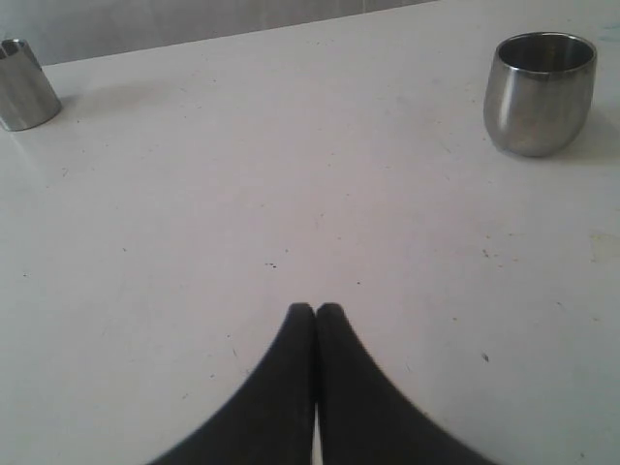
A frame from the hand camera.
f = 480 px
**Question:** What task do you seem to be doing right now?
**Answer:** No task is clearly under way, though I may be about to handle one of the metal cups on the table.

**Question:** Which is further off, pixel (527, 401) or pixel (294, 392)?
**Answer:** pixel (527, 401)

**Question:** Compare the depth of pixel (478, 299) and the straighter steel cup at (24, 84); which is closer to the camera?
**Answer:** pixel (478, 299)

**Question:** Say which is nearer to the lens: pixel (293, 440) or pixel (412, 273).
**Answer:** pixel (293, 440)

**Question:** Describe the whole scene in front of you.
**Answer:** I see a pale, speckled tabletop that is mostly bare. A shiny metal cup with rounded sides stands toward the far right, and a straighter metal cup is at the far left, partly cut off by the edge of the view. A dark pointed shape, which looks like part of my gripper, reaches up from the bottom.

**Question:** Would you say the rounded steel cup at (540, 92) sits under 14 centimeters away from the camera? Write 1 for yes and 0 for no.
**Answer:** 0

